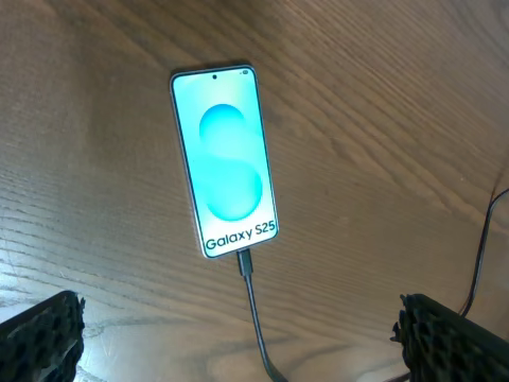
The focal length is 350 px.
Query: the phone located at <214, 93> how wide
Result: 68 mm.
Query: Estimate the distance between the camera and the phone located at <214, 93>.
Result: 261 mm.
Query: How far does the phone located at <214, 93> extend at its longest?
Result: 144 mm.
